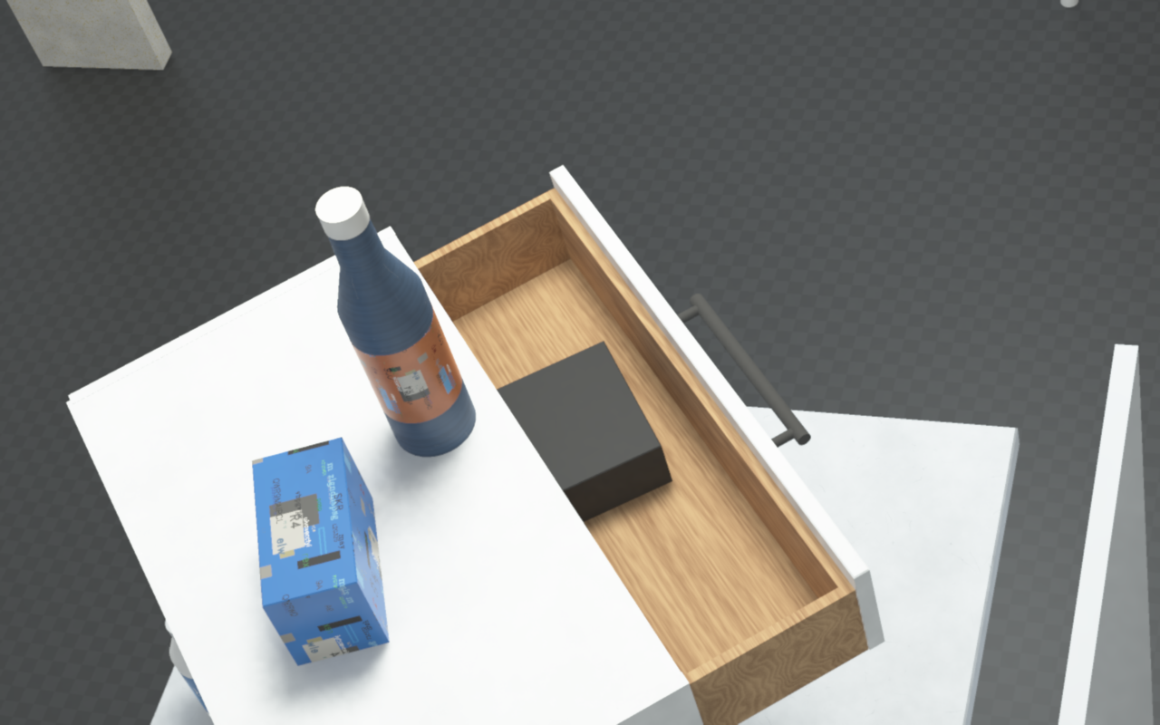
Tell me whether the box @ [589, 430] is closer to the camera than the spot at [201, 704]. yep
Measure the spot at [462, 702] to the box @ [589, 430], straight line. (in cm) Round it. 26cm
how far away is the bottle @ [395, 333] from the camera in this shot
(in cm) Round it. 146cm
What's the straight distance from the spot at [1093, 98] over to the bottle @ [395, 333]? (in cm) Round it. 226cm
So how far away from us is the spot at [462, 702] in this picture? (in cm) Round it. 143cm
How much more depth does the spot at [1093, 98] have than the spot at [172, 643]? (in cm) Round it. 146cm
